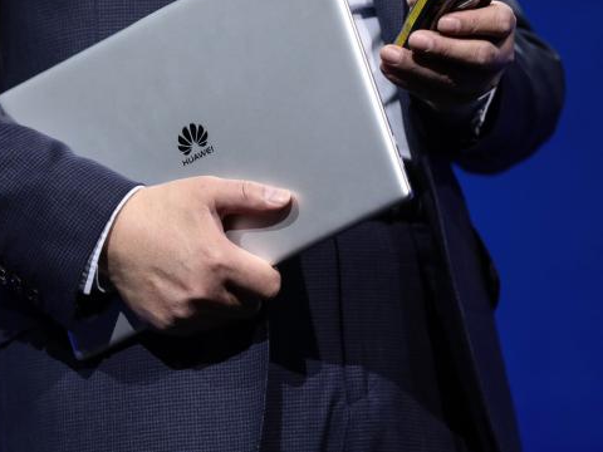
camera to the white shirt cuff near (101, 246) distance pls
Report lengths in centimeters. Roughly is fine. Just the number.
109
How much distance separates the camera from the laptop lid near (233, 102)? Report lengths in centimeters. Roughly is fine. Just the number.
111
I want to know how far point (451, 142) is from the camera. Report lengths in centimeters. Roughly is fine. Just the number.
143
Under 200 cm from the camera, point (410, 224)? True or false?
true
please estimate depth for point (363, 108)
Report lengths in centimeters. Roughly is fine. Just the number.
106
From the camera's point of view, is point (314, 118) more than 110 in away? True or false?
false
